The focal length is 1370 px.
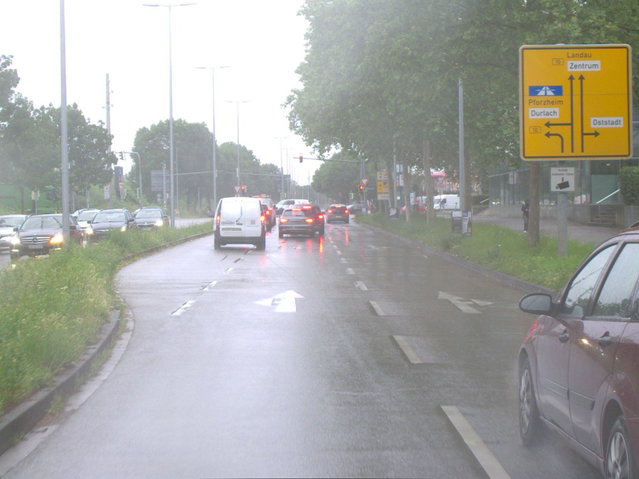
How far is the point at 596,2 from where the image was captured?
36250mm

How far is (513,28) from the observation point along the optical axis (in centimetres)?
3824

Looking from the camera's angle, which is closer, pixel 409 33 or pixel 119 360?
pixel 119 360

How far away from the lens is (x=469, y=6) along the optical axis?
38997mm

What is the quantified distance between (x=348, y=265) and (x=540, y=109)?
5750 mm

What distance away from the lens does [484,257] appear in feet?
116

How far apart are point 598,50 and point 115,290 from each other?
17169mm

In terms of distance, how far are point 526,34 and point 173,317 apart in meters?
16.0

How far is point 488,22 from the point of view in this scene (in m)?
35.0

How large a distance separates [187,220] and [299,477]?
52329mm

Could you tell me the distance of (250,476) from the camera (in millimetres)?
8049

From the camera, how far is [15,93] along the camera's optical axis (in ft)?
221

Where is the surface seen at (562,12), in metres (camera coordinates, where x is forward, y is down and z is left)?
(34.00, -5.60, -6.03)

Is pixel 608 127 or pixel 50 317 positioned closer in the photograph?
pixel 50 317

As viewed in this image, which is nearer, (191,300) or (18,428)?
(18,428)

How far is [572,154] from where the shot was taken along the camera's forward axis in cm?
3190

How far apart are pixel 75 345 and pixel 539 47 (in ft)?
72.3

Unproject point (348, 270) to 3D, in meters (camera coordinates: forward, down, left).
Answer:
(32.30, 0.74, -0.69)

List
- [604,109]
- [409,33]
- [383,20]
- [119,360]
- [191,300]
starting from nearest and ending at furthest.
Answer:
[119,360] → [191,300] → [604,109] → [409,33] → [383,20]

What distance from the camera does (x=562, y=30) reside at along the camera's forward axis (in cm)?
3375

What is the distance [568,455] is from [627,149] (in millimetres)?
24920

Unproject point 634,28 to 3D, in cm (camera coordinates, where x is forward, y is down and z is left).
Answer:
(3490, -533, -803)

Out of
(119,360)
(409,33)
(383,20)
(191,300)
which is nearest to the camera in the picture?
(119,360)
